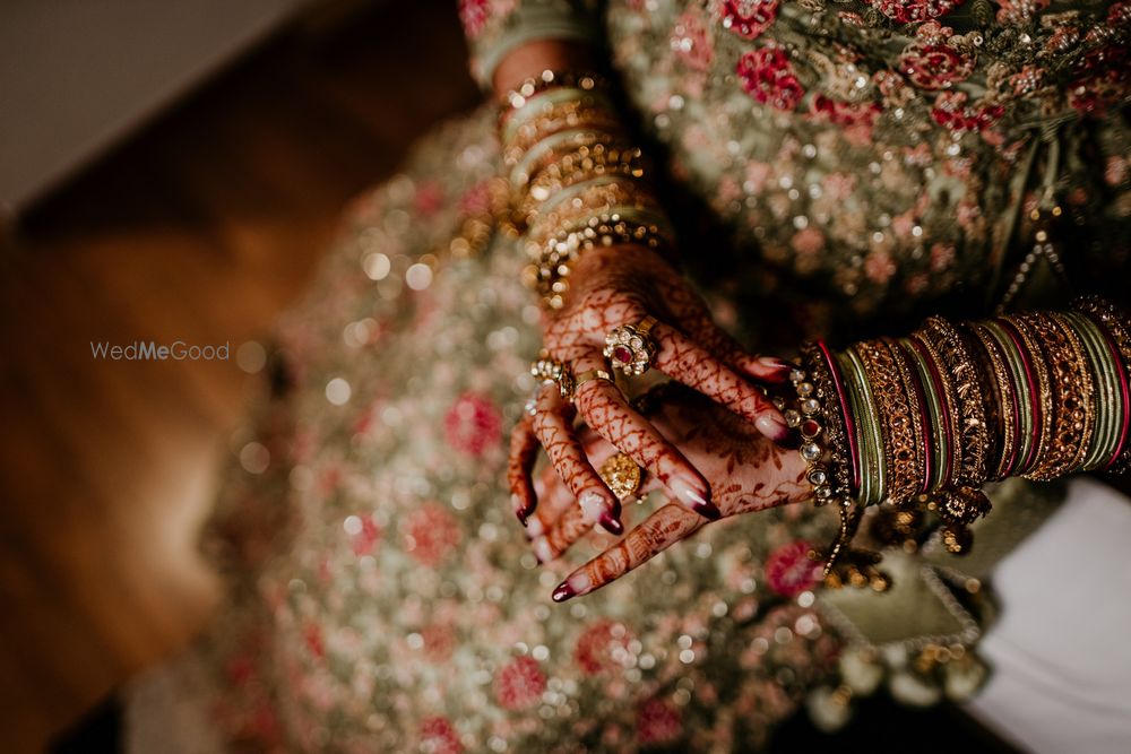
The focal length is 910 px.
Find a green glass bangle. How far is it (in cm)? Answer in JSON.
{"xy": [1039, 391], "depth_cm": 34.9}
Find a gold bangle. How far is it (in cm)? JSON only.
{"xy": [965, 400], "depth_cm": 35.0}
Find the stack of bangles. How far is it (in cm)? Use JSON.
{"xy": [573, 179], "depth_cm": 42.6}
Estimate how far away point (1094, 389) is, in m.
0.348
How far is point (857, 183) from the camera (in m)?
0.415
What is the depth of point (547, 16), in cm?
45.4
